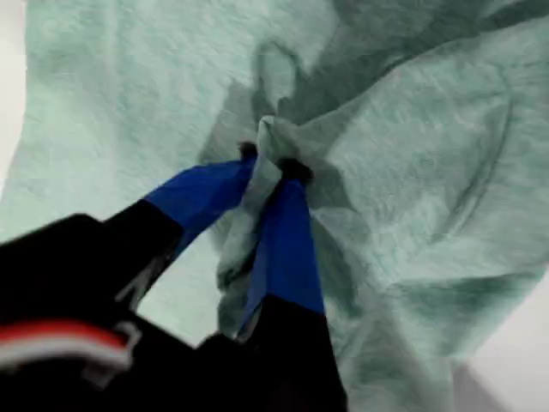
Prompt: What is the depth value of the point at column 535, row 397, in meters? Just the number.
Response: 0.169

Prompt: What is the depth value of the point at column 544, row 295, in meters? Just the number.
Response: 0.152

